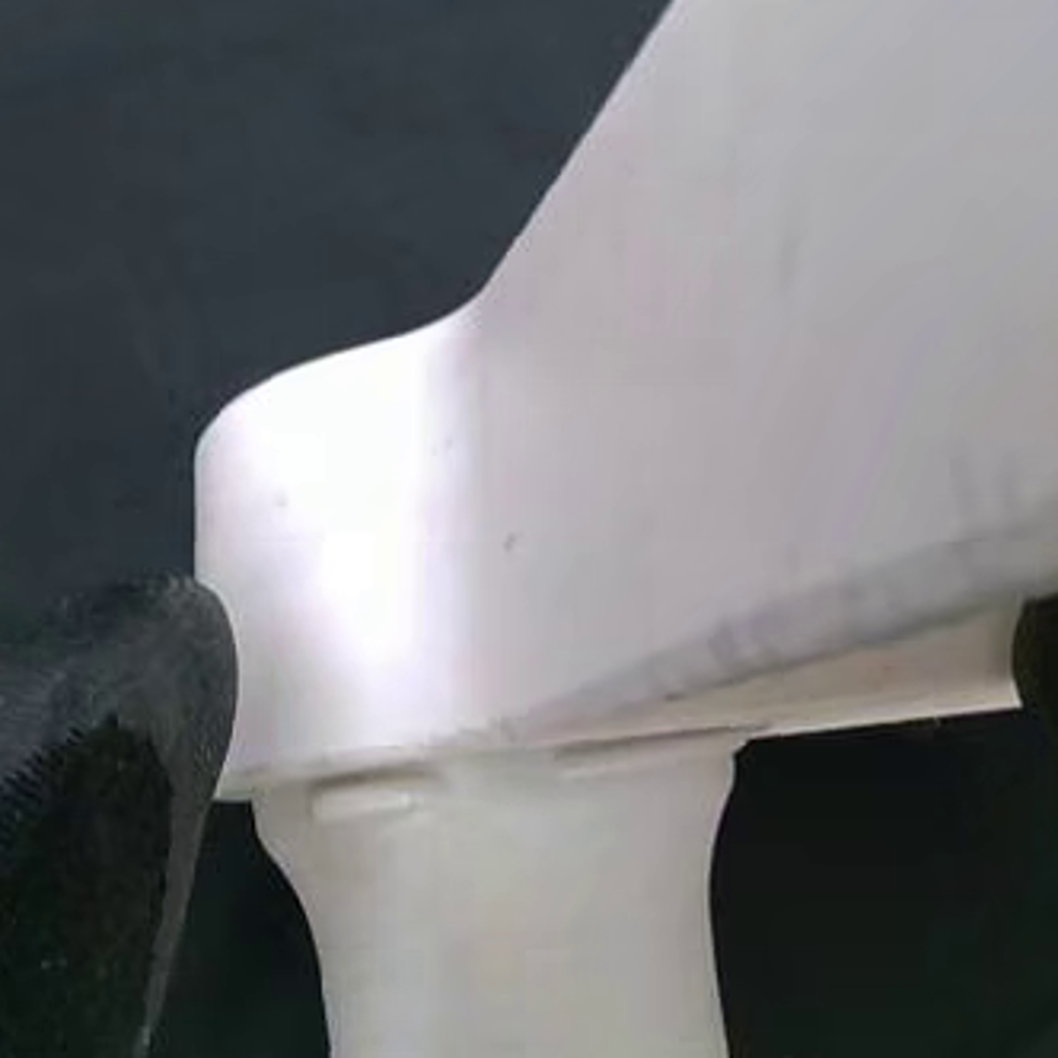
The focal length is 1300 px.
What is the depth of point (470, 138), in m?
0.173
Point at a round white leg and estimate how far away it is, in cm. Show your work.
Position in the image: (508, 906)
Edge pixels: (329, 1008), (715, 996)
Size in the image = sqrt((715 - 329)^2 + (1008 - 996)^2) = 386 px
Actual size ≈ 3.4 cm
Depth = focal length * actual size / size in the image = 1300 * 3.4 / 386 = 11.5 cm
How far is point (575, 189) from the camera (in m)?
0.088
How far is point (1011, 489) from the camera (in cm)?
6.2
